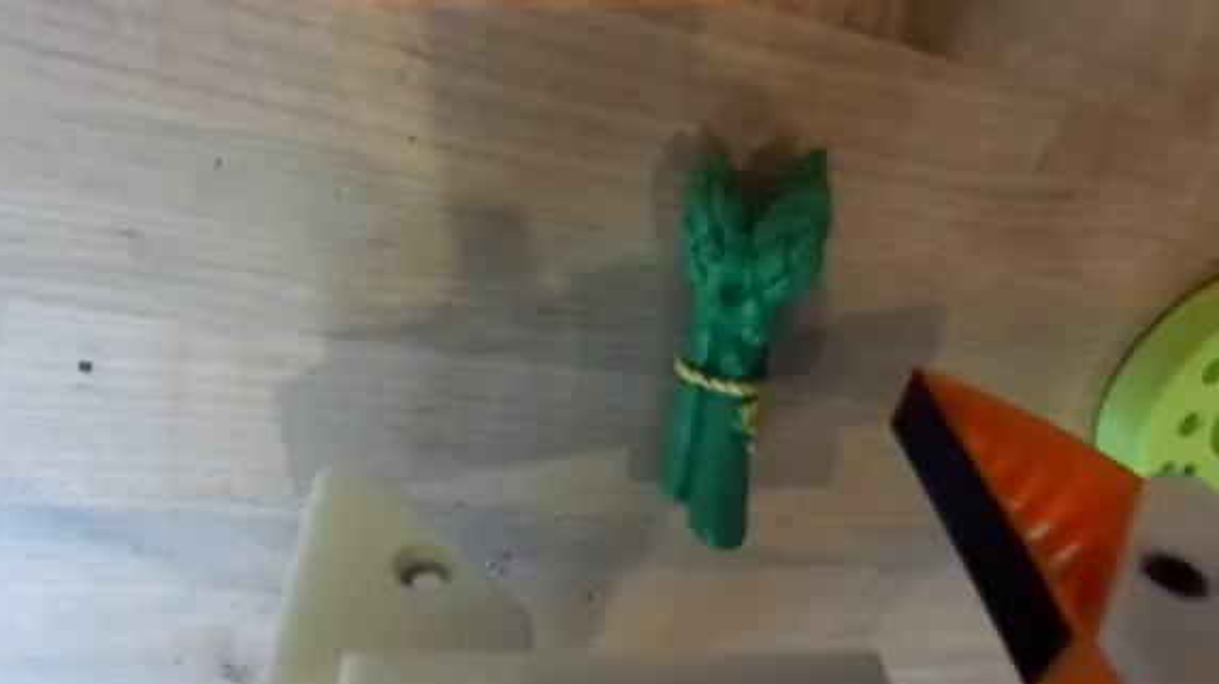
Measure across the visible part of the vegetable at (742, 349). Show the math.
True size ≈ 9.1 cm
Endpoints: (724, 549), (758, 188)
Size in pixels = sqrt((758 - 724)^2 + (549 - 188)^2) = 363 px
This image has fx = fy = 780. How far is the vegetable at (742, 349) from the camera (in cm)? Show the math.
Distance = focal length * true size / size in pixels = 780 * 9.1 / 363 = 19.6 cm
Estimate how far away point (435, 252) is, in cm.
17.6
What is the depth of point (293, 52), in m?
0.152
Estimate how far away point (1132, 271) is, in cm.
23.0
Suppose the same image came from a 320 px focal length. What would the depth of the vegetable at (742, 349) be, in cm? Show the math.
Distance = focal length * true size / size in pixels = 320 * 9.1 / 363 = 8.0 cm
